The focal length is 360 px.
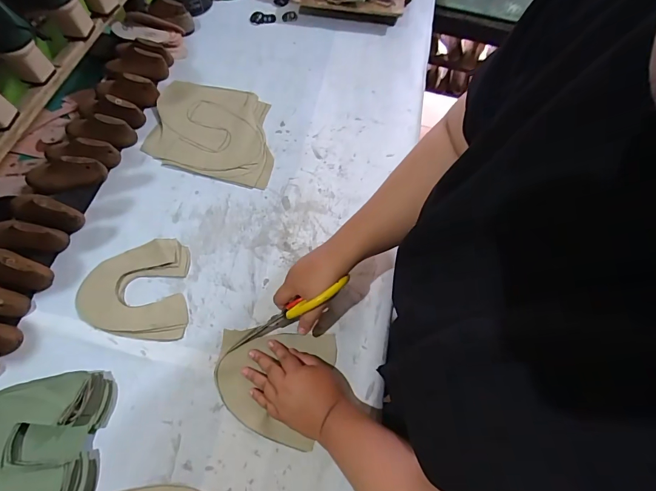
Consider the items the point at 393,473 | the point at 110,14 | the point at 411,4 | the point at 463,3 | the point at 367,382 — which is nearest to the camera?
the point at 393,473

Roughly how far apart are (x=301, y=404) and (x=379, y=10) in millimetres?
851

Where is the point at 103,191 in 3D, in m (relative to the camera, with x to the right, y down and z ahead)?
(-0.415, -0.099, 0.639)

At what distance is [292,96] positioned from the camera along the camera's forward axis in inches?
30.40

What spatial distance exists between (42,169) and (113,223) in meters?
0.177

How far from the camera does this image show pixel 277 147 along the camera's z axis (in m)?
0.717

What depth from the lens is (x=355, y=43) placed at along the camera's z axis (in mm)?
866

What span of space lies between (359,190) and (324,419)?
398 millimetres

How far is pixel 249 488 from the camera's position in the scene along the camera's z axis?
0.473 metres

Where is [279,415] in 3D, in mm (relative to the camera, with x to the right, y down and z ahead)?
(-67, 229, 487)

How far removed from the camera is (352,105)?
77.4cm

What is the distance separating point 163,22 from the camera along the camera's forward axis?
806 millimetres

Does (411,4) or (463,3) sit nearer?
(411,4)

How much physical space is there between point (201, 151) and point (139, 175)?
12.5 centimetres

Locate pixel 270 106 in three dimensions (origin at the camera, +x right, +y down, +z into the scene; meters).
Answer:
(-0.124, -0.292, 0.756)

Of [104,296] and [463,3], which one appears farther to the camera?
[463,3]

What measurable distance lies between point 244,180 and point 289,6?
49.1 centimetres

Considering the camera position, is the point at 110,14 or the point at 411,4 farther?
the point at 411,4

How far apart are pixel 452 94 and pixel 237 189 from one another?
123.8 centimetres

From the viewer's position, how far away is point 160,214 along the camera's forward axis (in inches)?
24.77

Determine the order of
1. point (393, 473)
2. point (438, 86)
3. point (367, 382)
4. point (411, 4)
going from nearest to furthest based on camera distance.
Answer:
point (393, 473), point (367, 382), point (411, 4), point (438, 86)

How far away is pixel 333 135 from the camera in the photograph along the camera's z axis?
736mm

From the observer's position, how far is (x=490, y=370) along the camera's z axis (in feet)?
0.762
